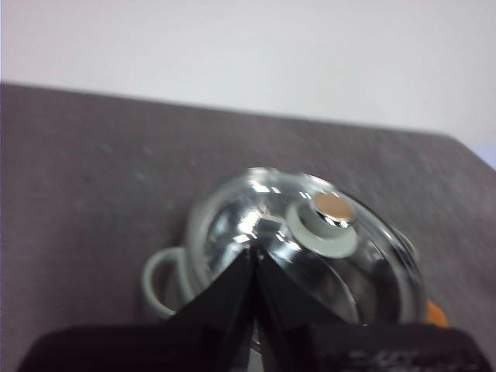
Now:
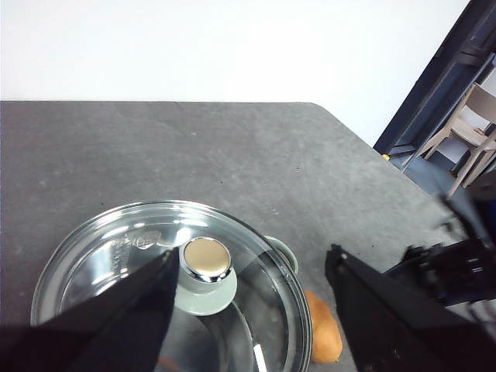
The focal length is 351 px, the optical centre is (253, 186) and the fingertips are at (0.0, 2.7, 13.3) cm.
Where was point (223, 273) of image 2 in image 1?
[345, 224]
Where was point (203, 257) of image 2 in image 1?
[330, 207]
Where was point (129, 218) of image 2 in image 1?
[265, 181]
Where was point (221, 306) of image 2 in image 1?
[338, 253]
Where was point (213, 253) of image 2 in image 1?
[339, 207]
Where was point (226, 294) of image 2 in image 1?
[343, 245]
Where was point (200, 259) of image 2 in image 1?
[327, 207]
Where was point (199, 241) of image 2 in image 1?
[327, 195]
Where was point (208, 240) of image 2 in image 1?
[337, 197]
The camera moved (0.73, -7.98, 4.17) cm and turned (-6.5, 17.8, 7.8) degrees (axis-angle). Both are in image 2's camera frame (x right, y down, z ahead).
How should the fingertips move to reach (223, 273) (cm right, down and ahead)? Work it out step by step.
Same point in image 1: (345, 224)
Lens distortion: small
With the camera's turn undone = (345, 224) rotated by (6.5, -17.8, -7.8) degrees = (235, 178)
Shift in y = 178 - 273 = -95 px
Pixels from centre = 178 - 186 = -8 px
Depth = (focal length * move down - pixels from centre * move ahead) / shift = (351 * (-7.98) - (-8) * 4.17) / (-95) = (-2800.98 - (-33.36)) / (-95) = -2767.62 / (-95) = 29.1 cm
Right of the camera = (x - centre x) * depth / focal length = (223 - 253) * 29.1 / 351 = -2.5 cm
Down from the camera = (y - centre y) * depth / focal length = (273 - 186) * 29.1 / 351 = 7.2 cm
From the fingertips = (right, down, depth) - fingertips = (-2.5, 7.2, 29.1) - (0.0, 2.7, 13.3) = (-2.5, 4.5, 15.8) cm
Is that point where the fingertips would close? no
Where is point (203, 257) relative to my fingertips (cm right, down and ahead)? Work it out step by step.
Same point in image 1: (330, 207)
Lens distortion: small
With the camera's turn undone = (330, 207) rotated by (6.5, -17.8, -7.8) degrees = (219, 164)
Shift in y = 164 - 257 = -93 px
Pixels from centre = 164 - 186 = -22 px
Depth = (focal length * move down - pixels from centre * move ahead) / shift = (351 * (-7.98) - (-22) * 4.17) / (-93) = (-2800.98 - (-91.74)) / (-93) = -2709.24 / (-93) = 29.1 cm
Right of the camera = (x - centre x) * depth / focal length = (203 - 253) * 29.1 / 351 = -4.1 cm
Down from the camera = (y - centre y) * depth / focal length = (257 - 186) * 29.1 / 351 = 5.9 cm
From the fingertips = (right, down, depth) - fingertips = (-4.1, 5.9, 29.1) - (0.0, 2.7, 13.3) = (-4.1, 3.2, 15.8) cm
Is that point where the fingertips would close? no
